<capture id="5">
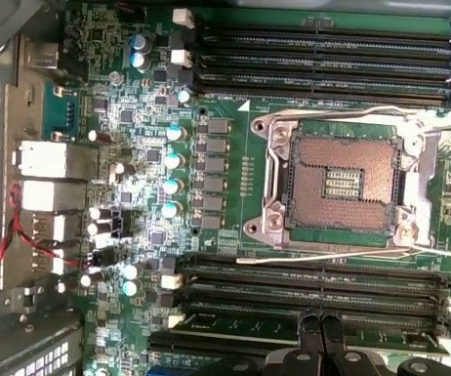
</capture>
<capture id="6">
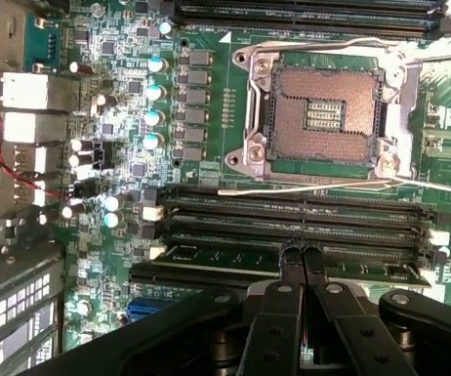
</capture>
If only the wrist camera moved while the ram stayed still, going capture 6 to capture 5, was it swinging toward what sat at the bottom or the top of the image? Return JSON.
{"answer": "the top"}

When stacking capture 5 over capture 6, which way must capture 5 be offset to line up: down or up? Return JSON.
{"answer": "up"}

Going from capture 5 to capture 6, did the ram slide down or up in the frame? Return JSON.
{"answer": "up"}

